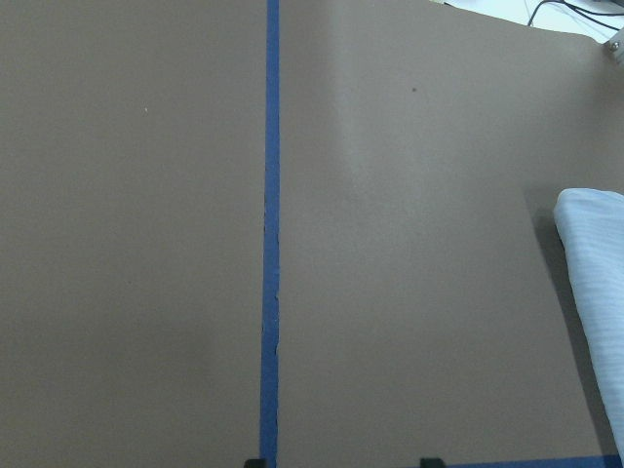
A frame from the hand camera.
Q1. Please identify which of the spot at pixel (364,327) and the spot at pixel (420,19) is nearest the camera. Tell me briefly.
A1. The spot at pixel (364,327), I think.

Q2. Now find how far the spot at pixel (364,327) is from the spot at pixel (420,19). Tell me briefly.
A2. Estimated: 30 cm.

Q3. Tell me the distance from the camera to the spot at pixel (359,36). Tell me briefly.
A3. Depth: 39 cm.

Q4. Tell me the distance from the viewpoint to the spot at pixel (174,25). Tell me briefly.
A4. Looks like 33 cm.

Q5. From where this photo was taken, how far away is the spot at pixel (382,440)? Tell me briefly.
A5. Estimated at 26 cm.

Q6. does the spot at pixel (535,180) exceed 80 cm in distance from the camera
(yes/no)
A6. no

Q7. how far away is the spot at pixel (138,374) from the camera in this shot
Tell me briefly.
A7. That's 23 cm.

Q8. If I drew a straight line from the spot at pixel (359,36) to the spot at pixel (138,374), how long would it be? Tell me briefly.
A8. Roughly 31 cm in a straight line.

